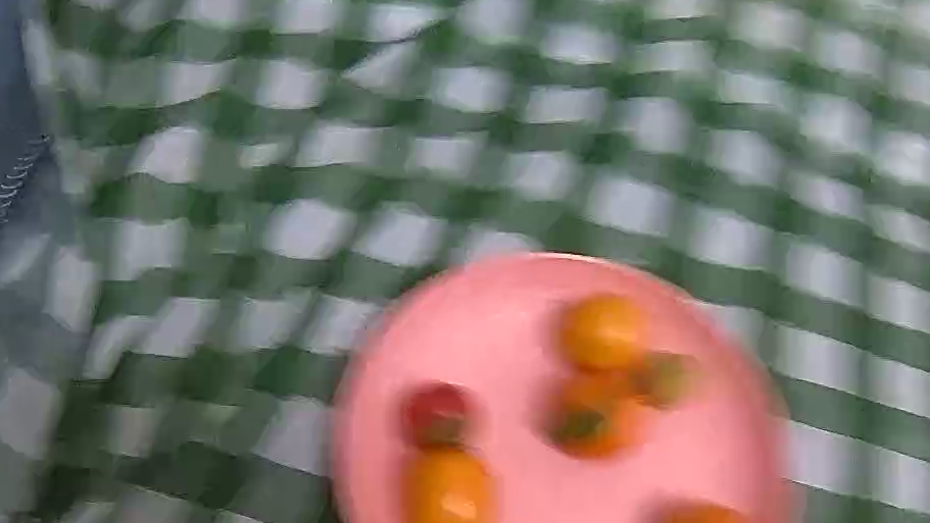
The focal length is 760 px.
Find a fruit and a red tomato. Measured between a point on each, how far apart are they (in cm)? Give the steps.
Fruit: pixel (445, 482), depth ≈ 29.1 cm
Red tomato: pixel (439, 408), depth ≈ 30.6 cm
Offset across the image ≈ 2.9 cm
Depth offset = 30.6 - 29.1 = 1.5 cm
Straight-line distance = sqrt(offset across the image^2 + depth offset^2) = sqrt(2.9^2 + 1.5^2) = 3.3 cm
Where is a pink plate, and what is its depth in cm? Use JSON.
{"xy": [479, 325], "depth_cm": 34.7}
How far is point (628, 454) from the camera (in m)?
0.344
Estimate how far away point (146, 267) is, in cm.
31.6
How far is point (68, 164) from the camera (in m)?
0.280
